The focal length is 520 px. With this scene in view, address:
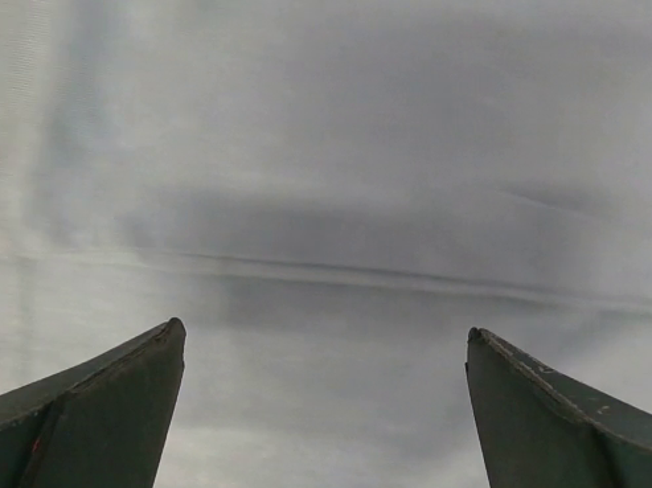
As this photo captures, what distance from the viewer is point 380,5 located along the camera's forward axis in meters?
0.153

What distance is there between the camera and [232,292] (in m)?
0.179

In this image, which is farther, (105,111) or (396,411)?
(396,411)

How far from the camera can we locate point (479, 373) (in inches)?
5.22

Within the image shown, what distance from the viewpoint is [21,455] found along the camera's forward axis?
0.076 metres

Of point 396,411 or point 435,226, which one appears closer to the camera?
point 435,226

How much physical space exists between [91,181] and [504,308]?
0.145 m

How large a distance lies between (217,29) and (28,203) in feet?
0.269

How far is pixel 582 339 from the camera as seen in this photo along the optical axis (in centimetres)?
18.6

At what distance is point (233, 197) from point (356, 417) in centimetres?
9.5

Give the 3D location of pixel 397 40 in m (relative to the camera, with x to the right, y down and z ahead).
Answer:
(0.021, -0.060, 0.156)

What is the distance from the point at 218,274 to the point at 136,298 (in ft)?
0.098

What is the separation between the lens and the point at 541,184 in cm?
16.9

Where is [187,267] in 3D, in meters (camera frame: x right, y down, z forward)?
(-0.047, 0.008, 0.176)

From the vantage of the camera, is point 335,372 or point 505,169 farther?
point 335,372

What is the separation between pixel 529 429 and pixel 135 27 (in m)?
0.148

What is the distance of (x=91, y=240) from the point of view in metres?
0.173

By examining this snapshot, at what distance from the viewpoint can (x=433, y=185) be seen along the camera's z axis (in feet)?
0.554

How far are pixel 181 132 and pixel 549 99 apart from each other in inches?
4.52

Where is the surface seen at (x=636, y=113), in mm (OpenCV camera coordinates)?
(99, -42, 163)

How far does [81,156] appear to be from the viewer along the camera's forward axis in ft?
0.542
